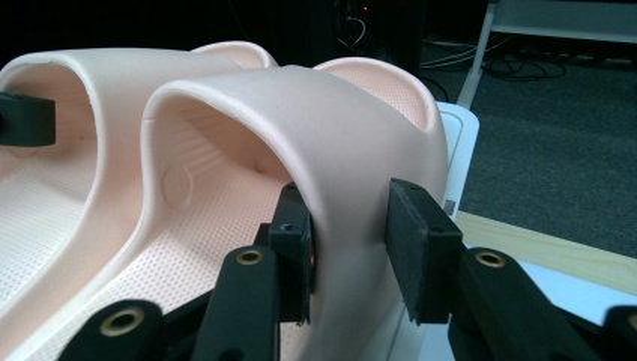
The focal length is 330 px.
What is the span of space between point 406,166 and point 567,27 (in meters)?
1.83

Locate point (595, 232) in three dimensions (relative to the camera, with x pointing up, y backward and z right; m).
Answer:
(-0.170, -1.085, 0.933)

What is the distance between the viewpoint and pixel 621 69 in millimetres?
1642

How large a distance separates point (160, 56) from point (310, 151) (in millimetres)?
118

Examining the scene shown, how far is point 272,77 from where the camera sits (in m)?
0.10

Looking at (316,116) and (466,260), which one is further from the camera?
(316,116)

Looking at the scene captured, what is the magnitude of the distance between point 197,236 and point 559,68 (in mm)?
2165

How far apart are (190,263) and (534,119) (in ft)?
5.65

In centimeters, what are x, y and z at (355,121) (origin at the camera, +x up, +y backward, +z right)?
(1.8, -9.6, 1.1)

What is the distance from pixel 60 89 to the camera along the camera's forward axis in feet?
0.51

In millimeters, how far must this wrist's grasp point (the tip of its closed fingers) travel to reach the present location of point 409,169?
27

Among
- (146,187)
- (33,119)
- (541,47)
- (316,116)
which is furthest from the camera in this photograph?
(541,47)

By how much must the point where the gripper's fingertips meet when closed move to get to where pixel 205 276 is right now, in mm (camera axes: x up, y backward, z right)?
(-26, -7, -50)

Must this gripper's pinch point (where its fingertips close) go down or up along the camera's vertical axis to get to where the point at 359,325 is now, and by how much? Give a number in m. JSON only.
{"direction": "down", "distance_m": 0.035}

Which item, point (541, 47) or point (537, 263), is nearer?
point (537, 263)

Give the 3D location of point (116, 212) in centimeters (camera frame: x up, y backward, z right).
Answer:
(-1.3, -13.6, -8.4)

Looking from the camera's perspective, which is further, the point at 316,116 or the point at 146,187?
the point at 146,187

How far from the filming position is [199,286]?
0.381 feet

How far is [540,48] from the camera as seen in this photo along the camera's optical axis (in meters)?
1.81

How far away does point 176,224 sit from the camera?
0.423 feet

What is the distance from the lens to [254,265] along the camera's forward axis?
6.6cm

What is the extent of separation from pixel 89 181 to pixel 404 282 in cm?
16.5

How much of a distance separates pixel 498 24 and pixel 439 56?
0.41m

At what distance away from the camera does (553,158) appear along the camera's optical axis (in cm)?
130.2

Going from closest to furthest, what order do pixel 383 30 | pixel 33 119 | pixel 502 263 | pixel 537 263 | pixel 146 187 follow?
pixel 502 263 < pixel 146 187 < pixel 33 119 < pixel 537 263 < pixel 383 30

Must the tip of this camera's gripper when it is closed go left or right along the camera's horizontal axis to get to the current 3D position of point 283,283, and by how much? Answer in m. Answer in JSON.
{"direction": "left", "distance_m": 0.017}

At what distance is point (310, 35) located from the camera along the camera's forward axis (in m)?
1.48
